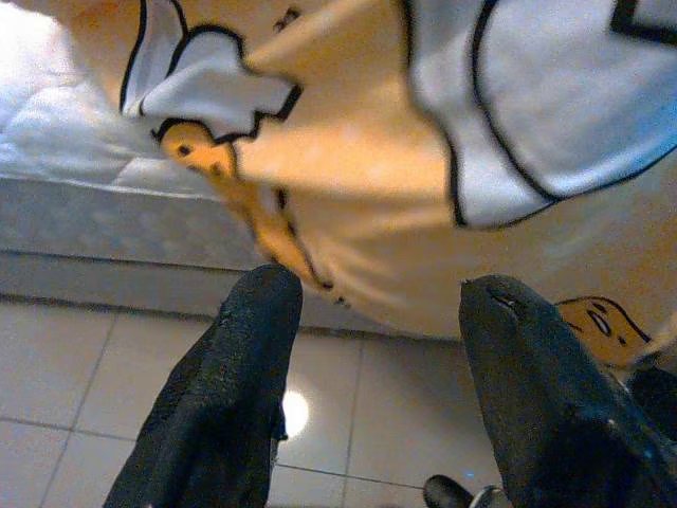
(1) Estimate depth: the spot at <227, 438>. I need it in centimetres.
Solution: 6.1 centimeters.
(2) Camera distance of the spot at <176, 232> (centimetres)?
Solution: 58.3 centimeters.
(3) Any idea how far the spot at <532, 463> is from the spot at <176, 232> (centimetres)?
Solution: 58.1 centimeters.
